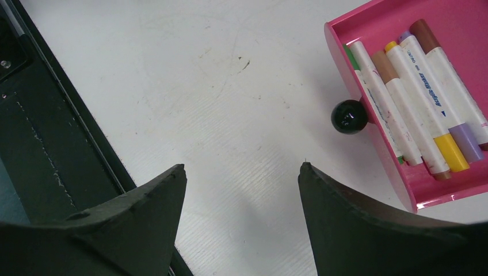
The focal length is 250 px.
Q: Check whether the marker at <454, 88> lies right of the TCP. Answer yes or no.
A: yes
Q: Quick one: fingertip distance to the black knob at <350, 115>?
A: 11.4 centimetres
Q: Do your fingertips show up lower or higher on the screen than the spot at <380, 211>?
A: higher
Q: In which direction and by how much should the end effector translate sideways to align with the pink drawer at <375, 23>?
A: 12.3 centimetres right
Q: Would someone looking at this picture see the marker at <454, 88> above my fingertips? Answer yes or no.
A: yes
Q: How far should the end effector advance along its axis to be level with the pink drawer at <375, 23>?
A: 14.8 centimetres
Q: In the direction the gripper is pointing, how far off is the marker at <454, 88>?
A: 7.8 centimetres
